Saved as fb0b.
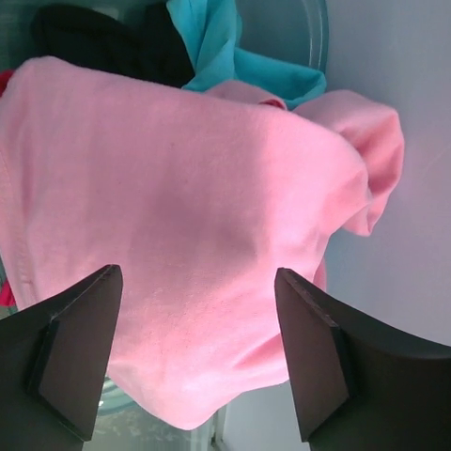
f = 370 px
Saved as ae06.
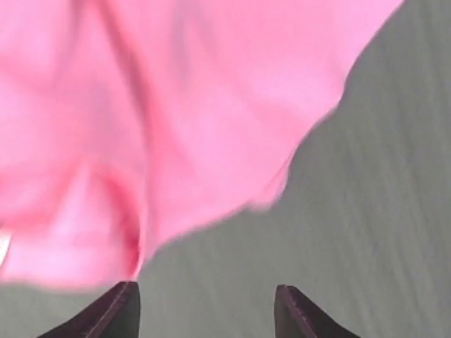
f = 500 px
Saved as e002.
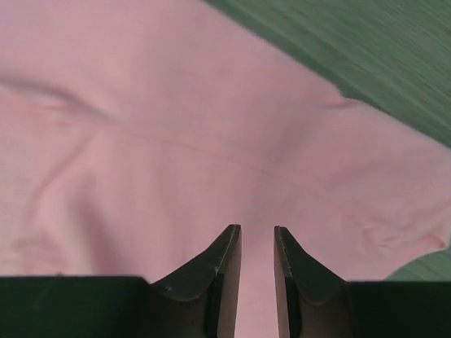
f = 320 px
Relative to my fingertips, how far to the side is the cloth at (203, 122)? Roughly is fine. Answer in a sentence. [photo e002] To be in line with the cloth at (203, 122), the fingertips should slide 3 cm to the left.
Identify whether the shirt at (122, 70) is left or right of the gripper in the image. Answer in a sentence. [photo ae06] The lateral correction needed for the shirt at (122, 70) is to the left.
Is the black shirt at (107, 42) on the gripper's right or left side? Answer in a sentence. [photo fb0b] Measured against the claw, the black shirt at (107, 42) lies left.
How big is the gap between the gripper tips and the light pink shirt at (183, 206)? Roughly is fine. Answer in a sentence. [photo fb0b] From the fingertips, the distance to the light pink shirt at (183, 206) comes to 5 cm.
